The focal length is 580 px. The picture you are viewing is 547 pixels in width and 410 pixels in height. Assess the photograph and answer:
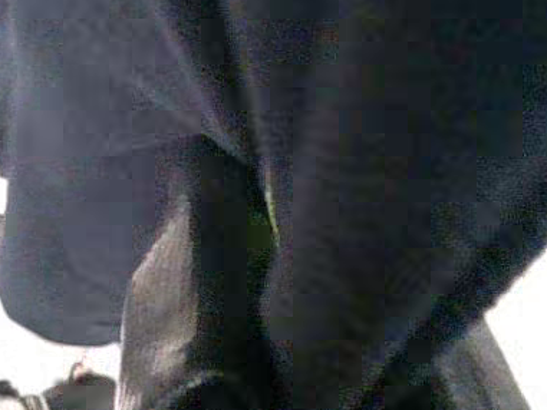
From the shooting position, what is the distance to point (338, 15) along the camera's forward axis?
66 millimetres

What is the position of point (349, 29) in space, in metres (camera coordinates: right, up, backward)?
(0.008, 0.020, -0.066)

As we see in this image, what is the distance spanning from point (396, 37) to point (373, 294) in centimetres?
3.0

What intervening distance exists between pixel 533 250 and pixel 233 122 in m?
0.04

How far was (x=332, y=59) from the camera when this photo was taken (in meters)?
0.07

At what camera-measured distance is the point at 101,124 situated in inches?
3.52

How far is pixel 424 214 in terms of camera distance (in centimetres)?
7.0

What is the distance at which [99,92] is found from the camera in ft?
0.27

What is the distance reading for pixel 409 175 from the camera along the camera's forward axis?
0.07 metres

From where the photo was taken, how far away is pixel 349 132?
0.228 feet

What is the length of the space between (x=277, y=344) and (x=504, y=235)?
3.0cm

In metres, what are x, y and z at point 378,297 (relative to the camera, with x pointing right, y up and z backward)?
(0.012, -0.011, -0.072)

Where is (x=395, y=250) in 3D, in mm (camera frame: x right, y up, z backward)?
(14, -5, -72)

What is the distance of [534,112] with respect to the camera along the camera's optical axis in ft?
0.21

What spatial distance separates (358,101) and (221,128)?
16 millimetres

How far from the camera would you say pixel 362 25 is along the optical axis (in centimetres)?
6.4
